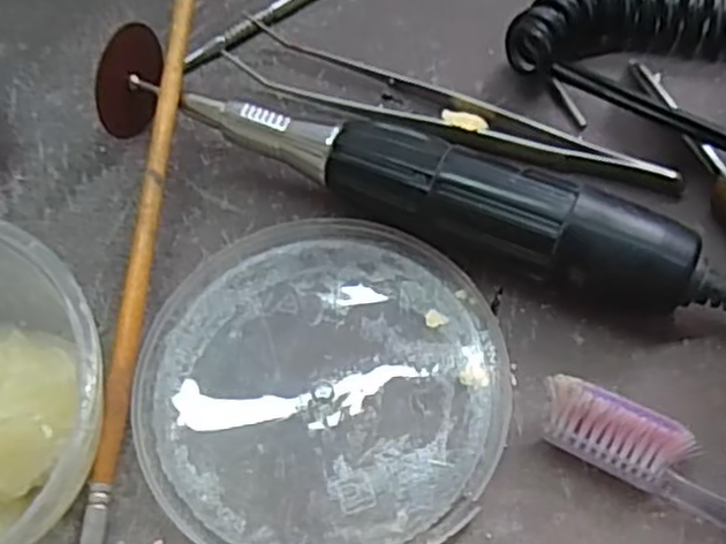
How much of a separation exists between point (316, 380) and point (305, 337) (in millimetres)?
14

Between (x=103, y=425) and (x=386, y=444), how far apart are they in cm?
7.7

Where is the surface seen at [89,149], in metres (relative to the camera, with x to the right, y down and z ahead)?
(-0.086, -0.036, 0.269)

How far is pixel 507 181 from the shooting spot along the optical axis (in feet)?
0.714

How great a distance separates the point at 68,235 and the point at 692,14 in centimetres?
20.5

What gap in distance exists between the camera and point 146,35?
0.258 metres

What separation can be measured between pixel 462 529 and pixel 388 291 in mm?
73

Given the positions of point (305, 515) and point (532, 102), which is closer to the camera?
point (305, 515)

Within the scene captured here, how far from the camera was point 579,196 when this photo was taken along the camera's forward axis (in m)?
0.214

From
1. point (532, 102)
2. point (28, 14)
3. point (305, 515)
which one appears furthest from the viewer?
point (28, 14)

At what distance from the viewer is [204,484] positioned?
0.698ft

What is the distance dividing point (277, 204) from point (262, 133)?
23mm

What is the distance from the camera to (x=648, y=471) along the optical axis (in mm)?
194

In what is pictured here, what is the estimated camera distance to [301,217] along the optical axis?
252 millimetres

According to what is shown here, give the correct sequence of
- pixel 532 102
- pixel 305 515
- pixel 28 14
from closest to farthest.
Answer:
pixel 305 515 < pixel 532 102 < pixel 28 14

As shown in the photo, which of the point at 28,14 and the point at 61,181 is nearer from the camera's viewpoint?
the point at 61,181

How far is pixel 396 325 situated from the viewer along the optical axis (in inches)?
8.97

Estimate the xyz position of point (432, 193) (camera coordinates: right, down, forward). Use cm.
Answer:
(2.0, -2.0, 22.2)

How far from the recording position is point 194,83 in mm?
277

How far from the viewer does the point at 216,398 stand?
0.740 feet

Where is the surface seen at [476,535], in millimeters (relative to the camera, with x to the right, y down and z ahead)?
(31, 73, 202)

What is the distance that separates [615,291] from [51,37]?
0.207m
